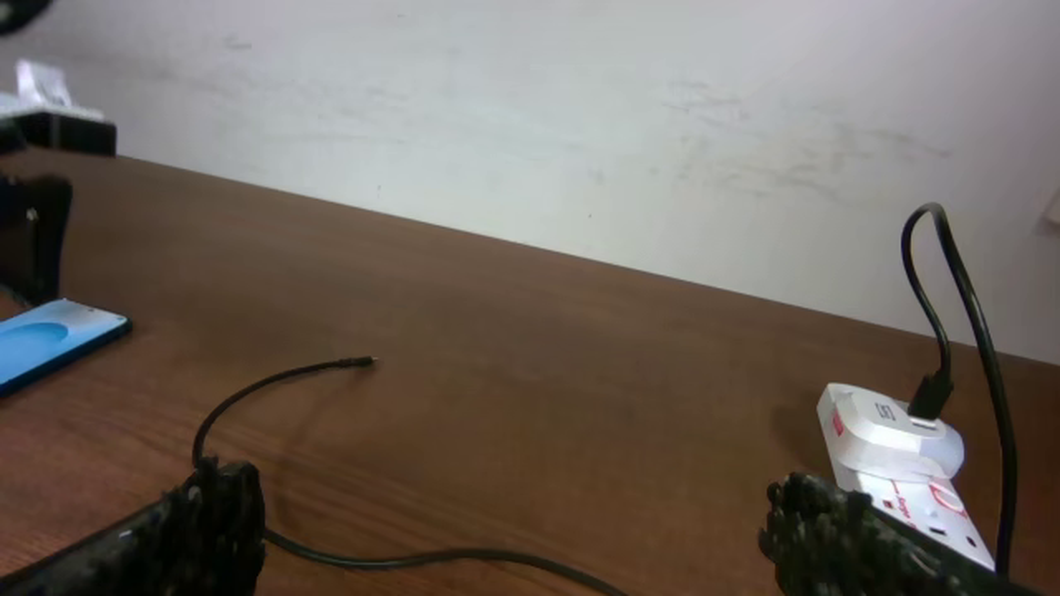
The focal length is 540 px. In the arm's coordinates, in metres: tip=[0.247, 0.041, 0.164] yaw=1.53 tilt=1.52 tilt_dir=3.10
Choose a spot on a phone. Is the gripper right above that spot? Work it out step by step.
Phone: at (57, 331)
Spot straight below the gripper: below the picture
Offset right in the picture ~ -0.323 m
Offset up in the picture ~ 0.255 m
Picture right, in the arm's axes = (cos(yaw), sin(yaw)) = (cos(1.53), sin(1.53)) = (0.041, 0.999)
Picture up, in the arm's axes = (-sin(yaw), cos(yaw)) = (-0.999, 0.041)
Move = offset right * picture right + offset up * picture up = -0.323 * (0.041, 0.999) + 0.255 * (-0.999, 0.041) = (-0.268, -0.312) m
New position = tip + move = (0.247, 0.041) + (-0.268, -0.312) = (-0.021, -0.271) m
Length of the move = sqrt((-0.268)**2 + (-0.312)**2) = 0.411 m
Lined up (within 0.02 m)? 0.411 >= 0.02, so no
